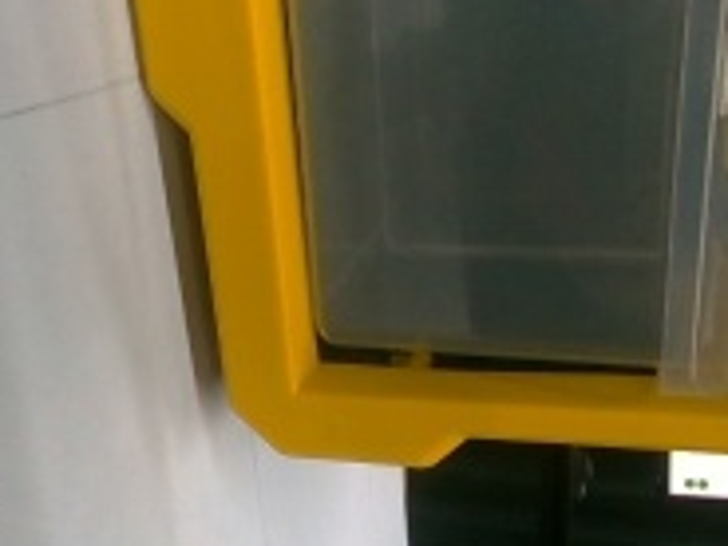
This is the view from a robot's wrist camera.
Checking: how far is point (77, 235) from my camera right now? 14.1 cm
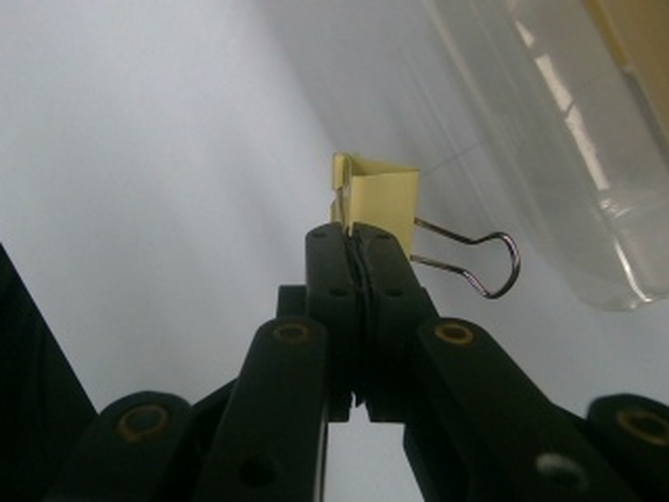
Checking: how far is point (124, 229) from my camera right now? 23.7 cm
